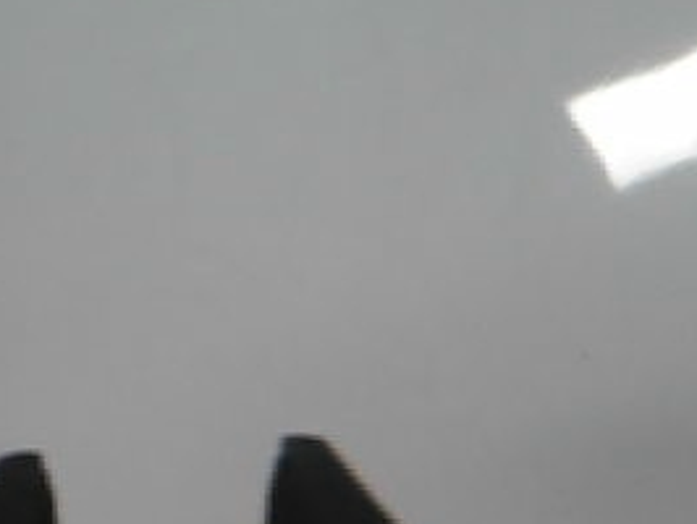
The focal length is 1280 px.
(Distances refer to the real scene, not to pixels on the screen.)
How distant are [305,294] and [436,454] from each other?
0.170 feet

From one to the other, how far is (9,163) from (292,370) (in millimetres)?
122

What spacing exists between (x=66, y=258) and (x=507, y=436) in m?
0.138

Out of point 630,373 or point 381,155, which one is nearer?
point 630,373

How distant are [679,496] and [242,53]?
0.158m

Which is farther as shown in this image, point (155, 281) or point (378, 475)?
point (155, 281)

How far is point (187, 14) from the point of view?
14.19 inches

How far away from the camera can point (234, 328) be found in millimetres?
330

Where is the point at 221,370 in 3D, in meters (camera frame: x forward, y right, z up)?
(0.329, -0.032, -0.028)

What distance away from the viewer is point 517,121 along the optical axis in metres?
0.307

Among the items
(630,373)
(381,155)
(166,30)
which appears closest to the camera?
(630,373)

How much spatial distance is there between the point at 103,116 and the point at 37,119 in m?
0.026

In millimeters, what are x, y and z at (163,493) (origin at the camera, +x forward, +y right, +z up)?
(329, -47, -59)

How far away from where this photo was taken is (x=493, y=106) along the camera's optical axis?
310 mm

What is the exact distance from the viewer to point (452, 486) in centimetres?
29.6

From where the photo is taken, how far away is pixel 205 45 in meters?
0.355

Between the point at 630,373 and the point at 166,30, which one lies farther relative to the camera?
the point at 166,30

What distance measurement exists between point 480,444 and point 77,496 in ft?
0.372

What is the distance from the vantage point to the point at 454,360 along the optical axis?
302 millimetres

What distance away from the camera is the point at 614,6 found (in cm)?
30.2

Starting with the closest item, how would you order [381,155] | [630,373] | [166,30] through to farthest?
[630,373], [381,155], [166,30]

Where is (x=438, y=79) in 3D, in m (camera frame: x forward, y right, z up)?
(0.318, 0.022, 0.045)

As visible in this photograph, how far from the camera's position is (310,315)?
0.321 metres
